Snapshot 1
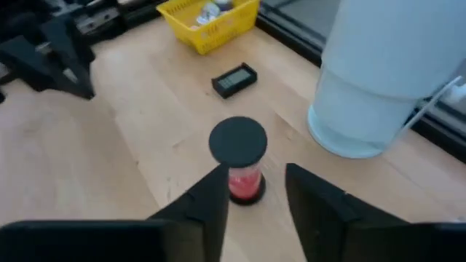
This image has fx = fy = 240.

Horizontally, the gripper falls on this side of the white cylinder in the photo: left
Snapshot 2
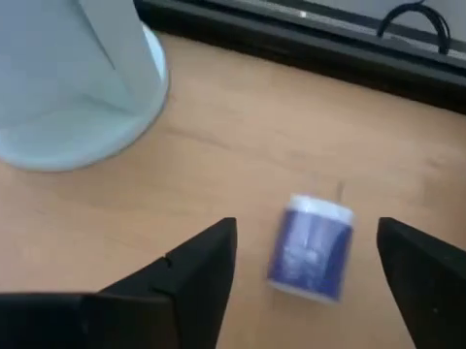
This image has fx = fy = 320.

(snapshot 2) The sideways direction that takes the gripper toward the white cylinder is left.
